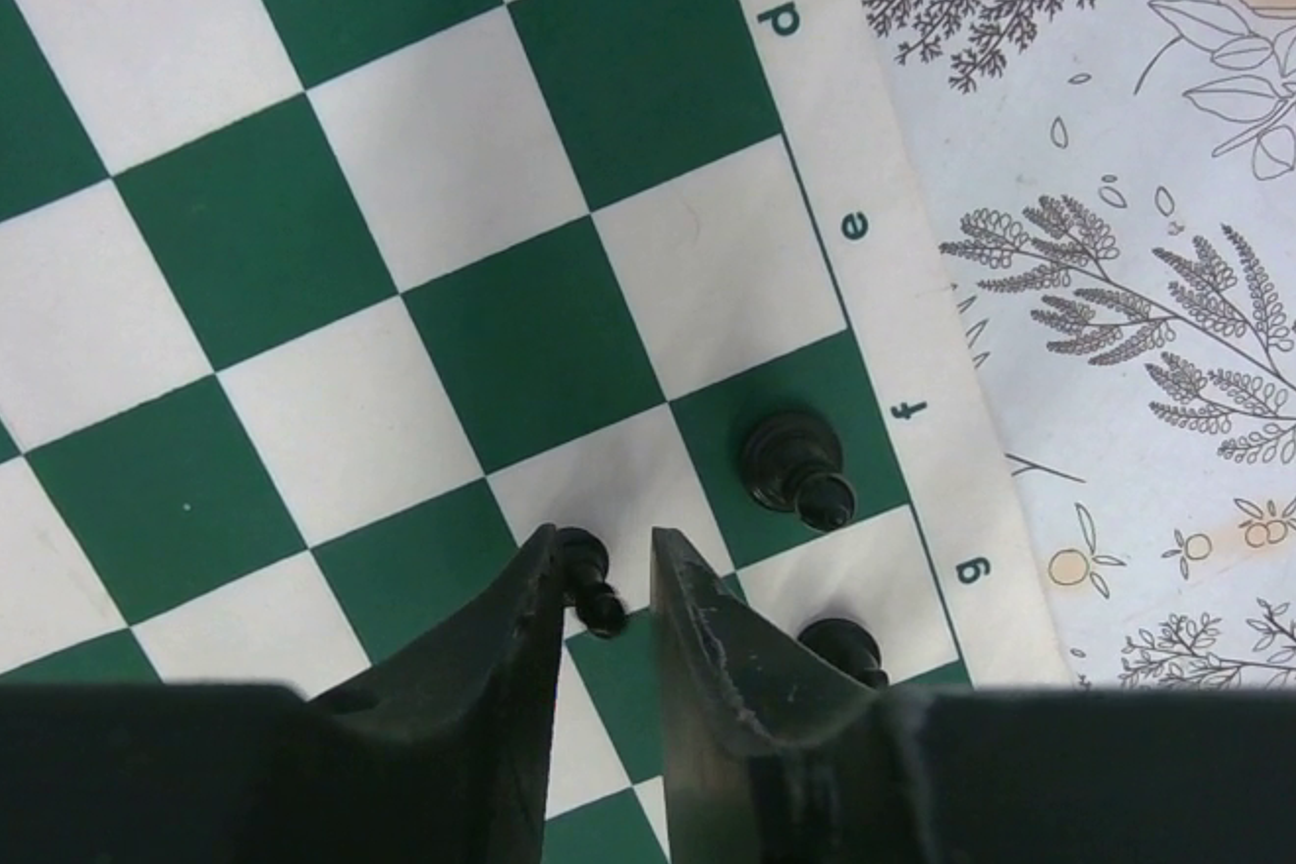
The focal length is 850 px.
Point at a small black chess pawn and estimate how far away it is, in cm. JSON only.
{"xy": [839, 639], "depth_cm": 16.8}
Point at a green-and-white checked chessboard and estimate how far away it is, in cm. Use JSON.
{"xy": [313, 270], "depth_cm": 15.0}
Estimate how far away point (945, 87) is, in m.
0.150
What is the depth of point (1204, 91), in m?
0.153
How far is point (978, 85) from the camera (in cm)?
15.1
